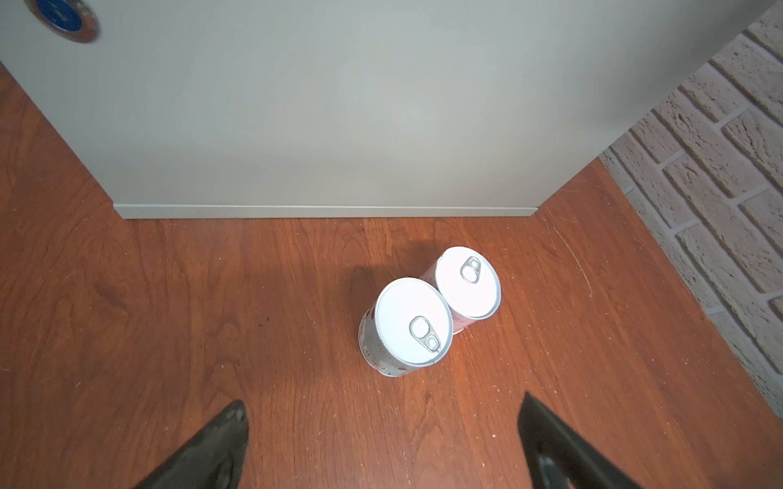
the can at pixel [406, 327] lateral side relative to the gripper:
right
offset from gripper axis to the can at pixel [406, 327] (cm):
right 2.1, then down 7.3
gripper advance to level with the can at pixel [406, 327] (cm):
12.7
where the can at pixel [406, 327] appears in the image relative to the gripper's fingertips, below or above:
above
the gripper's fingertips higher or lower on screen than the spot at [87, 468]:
higher
